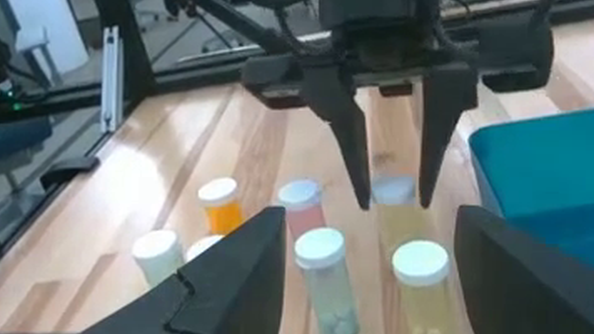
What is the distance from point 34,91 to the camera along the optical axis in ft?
2.830

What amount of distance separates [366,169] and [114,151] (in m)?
0.398

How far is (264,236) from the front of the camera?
0.299 ft

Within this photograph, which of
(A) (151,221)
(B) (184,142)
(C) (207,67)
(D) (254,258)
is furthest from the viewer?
(C) (207,67)

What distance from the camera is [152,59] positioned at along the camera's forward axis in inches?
32.45

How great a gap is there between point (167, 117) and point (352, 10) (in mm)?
470

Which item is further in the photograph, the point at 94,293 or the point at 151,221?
the point at 151,221

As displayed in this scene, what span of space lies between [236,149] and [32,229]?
0.660 feet

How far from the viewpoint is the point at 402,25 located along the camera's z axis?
29.6cm

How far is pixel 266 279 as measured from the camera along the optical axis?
86mm

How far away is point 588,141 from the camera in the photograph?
346mm

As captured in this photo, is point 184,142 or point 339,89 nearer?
point 339,89

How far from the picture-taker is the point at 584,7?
0.706 m

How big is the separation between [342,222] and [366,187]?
8.7 cm

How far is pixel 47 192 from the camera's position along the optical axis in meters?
0.569

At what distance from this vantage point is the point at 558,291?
7.0 centimetres

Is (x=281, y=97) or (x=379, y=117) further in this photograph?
(x=379, y=117)

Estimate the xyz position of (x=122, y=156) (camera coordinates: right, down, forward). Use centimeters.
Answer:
(-19.4, -1.3, 61.7)

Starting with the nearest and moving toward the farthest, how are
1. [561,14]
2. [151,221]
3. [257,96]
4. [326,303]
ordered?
[326,303] < [257,96] < [151,221] < [561,14]

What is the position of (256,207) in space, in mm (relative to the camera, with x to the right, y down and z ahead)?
(-33, 33, 454)

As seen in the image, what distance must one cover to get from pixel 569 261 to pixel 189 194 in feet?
1.455

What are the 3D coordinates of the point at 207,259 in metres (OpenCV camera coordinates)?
(-0.013, 0.013, 0.082)

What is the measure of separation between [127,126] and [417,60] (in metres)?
0.481
